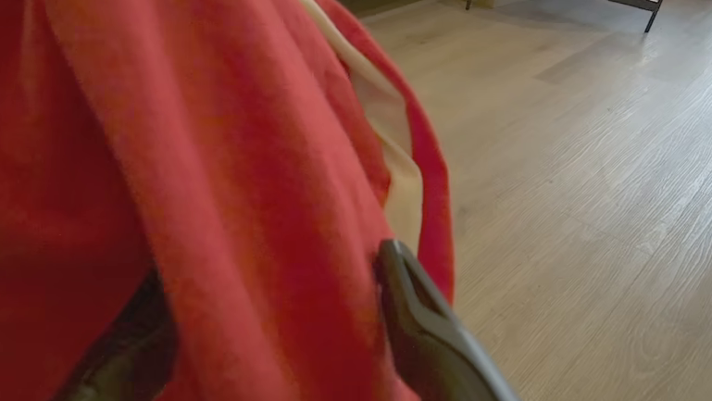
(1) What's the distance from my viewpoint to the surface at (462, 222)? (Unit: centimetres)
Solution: 94.3 centimetres
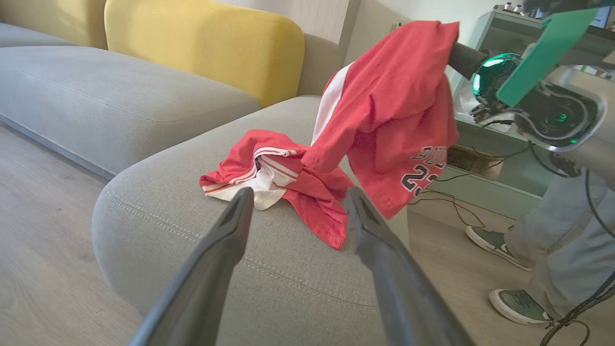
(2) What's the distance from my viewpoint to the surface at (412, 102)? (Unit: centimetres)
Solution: 20.9 centimetres
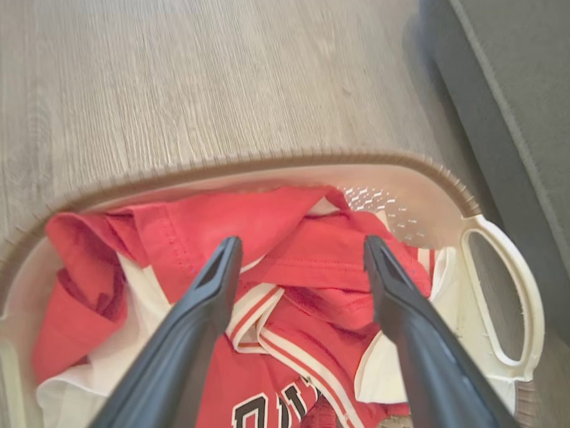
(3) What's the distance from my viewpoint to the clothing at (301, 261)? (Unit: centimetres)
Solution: 19.4 centimetres
